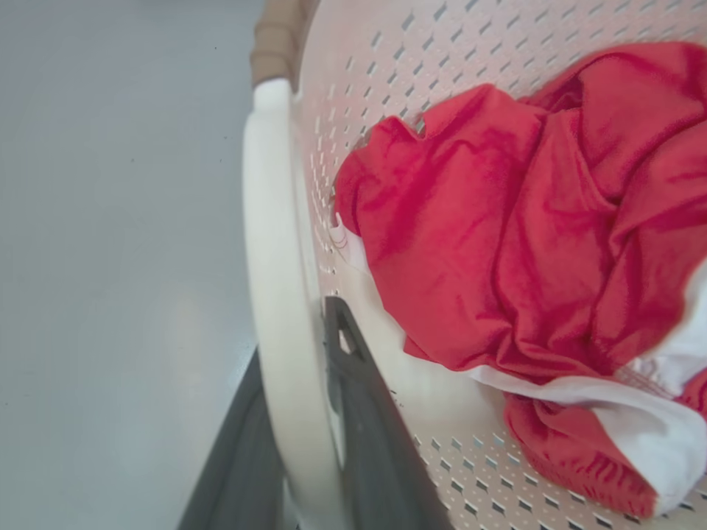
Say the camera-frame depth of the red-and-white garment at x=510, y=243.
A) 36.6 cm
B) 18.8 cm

B

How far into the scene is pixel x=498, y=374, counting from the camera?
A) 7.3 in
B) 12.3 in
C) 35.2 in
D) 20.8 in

A

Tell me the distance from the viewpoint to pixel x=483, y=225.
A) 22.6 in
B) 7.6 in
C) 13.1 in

B

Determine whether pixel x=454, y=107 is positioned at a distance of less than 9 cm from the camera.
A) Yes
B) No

B

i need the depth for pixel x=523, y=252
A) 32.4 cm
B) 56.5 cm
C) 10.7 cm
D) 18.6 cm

D

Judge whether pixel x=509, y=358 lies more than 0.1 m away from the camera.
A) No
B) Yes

B

